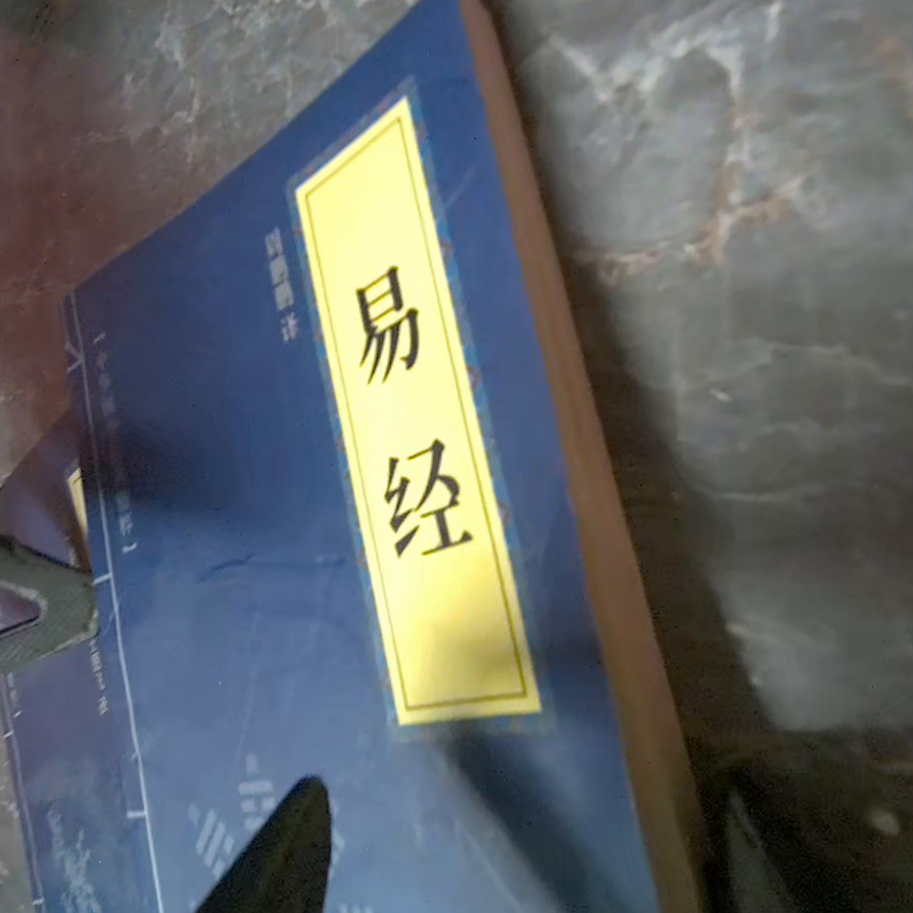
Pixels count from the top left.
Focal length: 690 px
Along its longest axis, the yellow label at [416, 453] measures nine centimetres.
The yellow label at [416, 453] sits eleven centimetres from the camera.
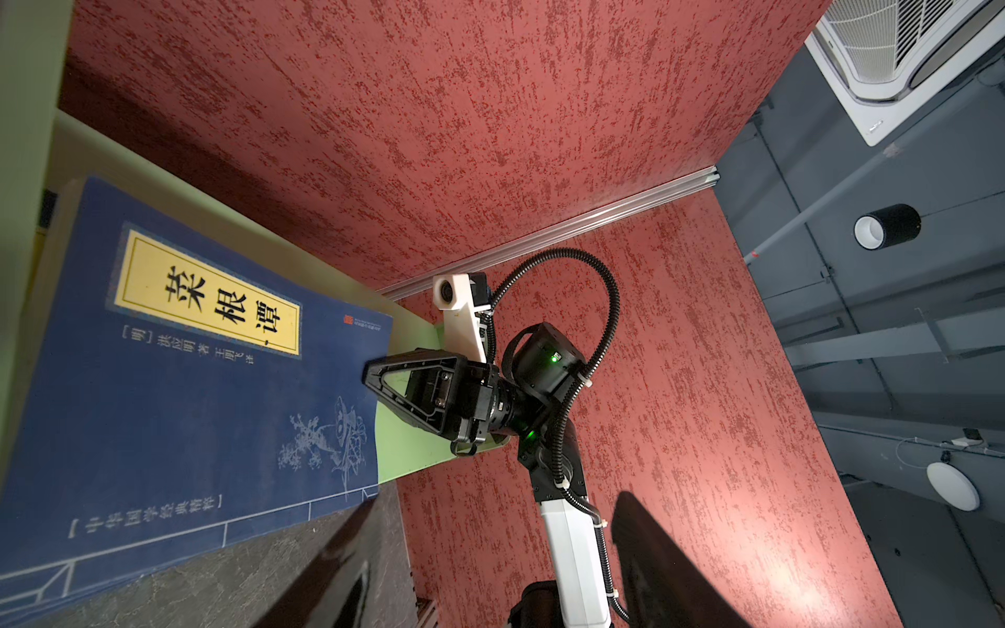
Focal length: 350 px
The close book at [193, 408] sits sixteen centimetres from the camera.
